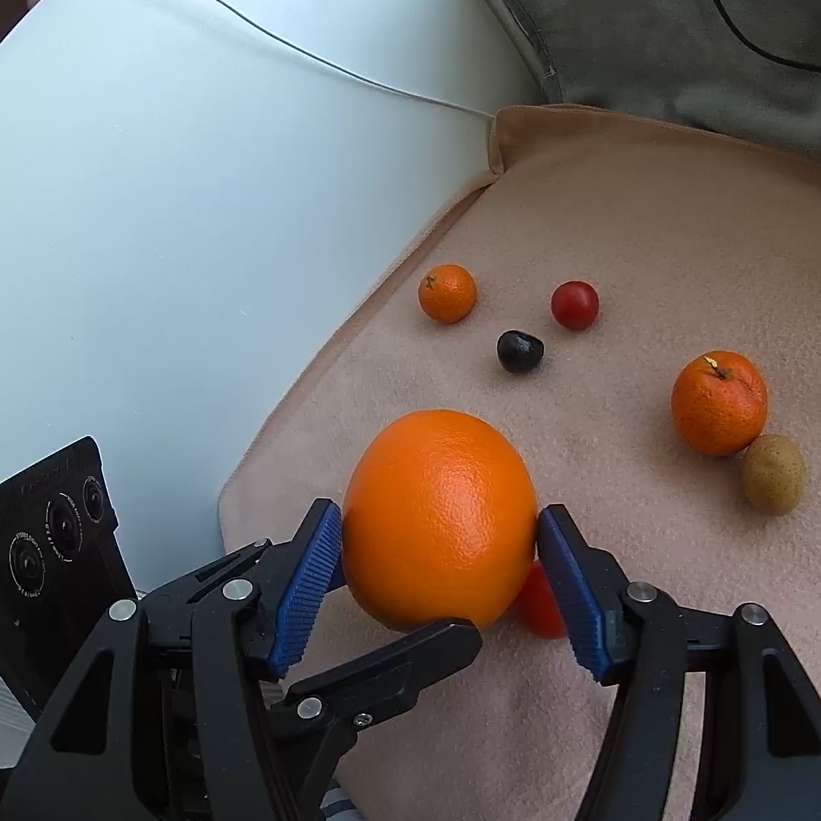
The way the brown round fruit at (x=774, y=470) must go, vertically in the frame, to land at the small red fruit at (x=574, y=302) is up.
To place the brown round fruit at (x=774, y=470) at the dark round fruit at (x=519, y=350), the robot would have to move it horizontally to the left in the image.
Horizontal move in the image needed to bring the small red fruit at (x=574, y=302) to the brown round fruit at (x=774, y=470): right.
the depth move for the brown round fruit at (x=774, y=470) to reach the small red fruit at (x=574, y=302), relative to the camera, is farther
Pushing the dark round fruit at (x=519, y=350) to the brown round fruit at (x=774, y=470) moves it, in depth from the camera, closer
